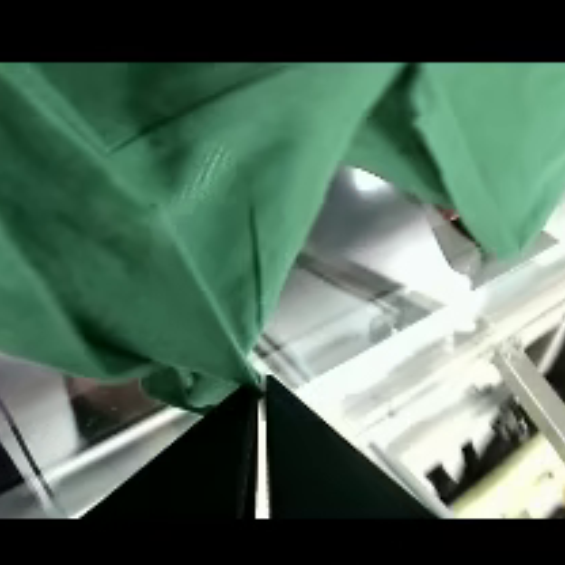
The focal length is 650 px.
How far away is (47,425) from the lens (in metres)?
0.306

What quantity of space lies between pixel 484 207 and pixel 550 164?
77mm

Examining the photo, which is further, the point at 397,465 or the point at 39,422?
the point at 397,465

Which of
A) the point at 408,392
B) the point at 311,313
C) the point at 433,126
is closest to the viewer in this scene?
the point at 433,126

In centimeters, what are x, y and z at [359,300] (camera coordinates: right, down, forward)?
(5.1, 1.2, 43.1)

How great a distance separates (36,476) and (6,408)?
0.057 m

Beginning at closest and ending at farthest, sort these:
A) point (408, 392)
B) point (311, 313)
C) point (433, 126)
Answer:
point (433, 126) → point (311, 313) → point (408, 392)

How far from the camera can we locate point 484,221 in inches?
15.76

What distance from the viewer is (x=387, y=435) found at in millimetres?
537

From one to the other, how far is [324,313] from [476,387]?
0.326 meters

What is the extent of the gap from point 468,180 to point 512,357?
0.980 ft

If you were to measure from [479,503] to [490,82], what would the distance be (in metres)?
0.689

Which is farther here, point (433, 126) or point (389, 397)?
point (389, 397)

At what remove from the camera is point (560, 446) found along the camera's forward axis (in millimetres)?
531

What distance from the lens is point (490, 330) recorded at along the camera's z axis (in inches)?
23.83

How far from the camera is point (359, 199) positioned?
36.1 cm

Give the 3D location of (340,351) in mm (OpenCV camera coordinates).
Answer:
(40, 48, 449)

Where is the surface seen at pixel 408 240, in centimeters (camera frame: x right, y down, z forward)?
(8.1, -2.7, 42.4)

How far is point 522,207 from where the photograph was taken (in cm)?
44.0

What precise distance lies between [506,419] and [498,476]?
5.83 inches

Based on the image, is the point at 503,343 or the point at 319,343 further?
the point at 503,343

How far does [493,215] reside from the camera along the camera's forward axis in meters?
0.407

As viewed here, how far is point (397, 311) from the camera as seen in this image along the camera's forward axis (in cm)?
47.1
